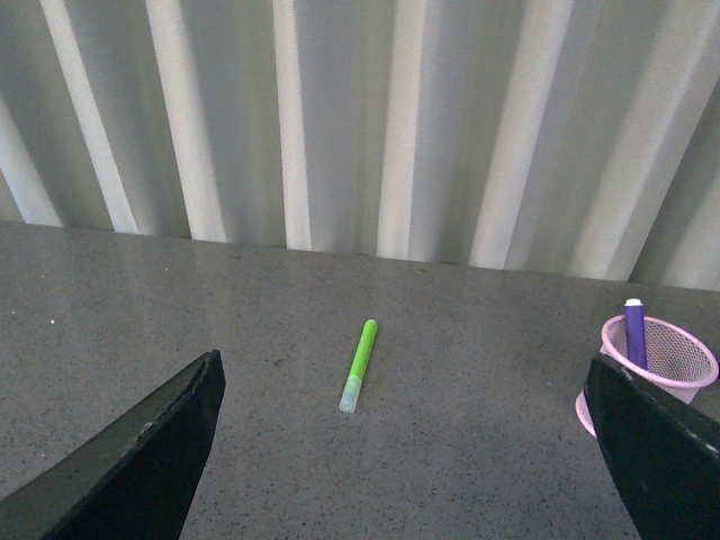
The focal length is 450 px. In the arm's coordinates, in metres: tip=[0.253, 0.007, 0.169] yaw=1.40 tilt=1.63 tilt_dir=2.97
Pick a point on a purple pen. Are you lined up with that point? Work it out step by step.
Purple pen: at (633, 306)
Spot straight below the gripper: below the image
Offset right in the image ≈ 0.249 m
Offset up in the image ≈ 0.273 m
Image right, in the arm's axes = (cos(yaw), sin(yaw)) = (cos(1.40), sin(1.40)) = (0.170, 0.985)
Image up, in the arm's axes = (-sin(yaw), cos(yaw)) = (-0.985, 0.170)
Move = offset right · image right + offset up · image up = 0.249 · (0.170, 0.985) + 0.273 · (-0.985, 0.170) = (-0.227, 0.292) m
Target = tip + move = (0.253, 0.007) + (-0.227, 0.292) = (0.026, 0.299) m
Distance to move = √((-0.227)² + 0.292²) = 0.370 m
Lined up (within 0.02 m)? 0.370 ≥ 0.02, so no
